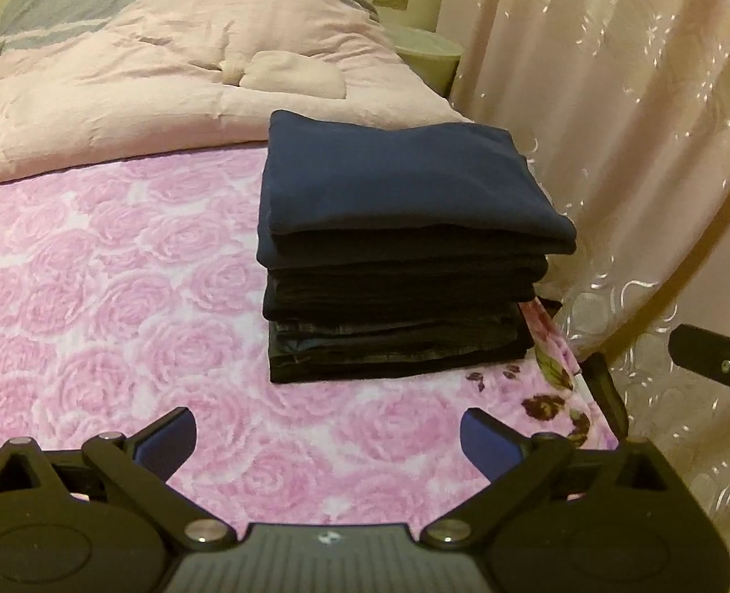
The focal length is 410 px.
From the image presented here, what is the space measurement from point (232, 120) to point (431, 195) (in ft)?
1.928

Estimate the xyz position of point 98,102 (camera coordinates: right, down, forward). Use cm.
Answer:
(-56.3, -43.2, 68.9)

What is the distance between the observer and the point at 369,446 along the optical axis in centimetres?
48.9

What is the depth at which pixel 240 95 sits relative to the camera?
2.619 ft

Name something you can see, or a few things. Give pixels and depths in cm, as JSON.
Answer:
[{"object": "pale pink duvet", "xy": [159, 80], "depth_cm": 76.6}, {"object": "pink rose-print blanket", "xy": [115, 269], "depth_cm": 59.7}]

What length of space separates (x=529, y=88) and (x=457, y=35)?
54.0cm

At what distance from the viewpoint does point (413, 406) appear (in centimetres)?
53.4

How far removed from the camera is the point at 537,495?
71 millimetres

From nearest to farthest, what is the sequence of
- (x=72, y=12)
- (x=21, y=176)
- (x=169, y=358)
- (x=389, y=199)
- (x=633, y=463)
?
(x=633, y=463), (x=389, y=199), (x=169, y=358), (x=21, y=176), (x=72, y=12)

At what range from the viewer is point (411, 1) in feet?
5.291

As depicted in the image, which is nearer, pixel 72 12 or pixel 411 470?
pixel 411 470

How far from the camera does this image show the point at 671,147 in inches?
32.55

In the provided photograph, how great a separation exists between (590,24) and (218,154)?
1166mm

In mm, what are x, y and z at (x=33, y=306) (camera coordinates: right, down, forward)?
(-540, 8, 519)

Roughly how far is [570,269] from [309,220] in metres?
1.182

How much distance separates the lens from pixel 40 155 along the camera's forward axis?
64.5 cm

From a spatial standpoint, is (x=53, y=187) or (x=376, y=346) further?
(x=53, y=187)

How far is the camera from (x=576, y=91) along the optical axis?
109.7cm
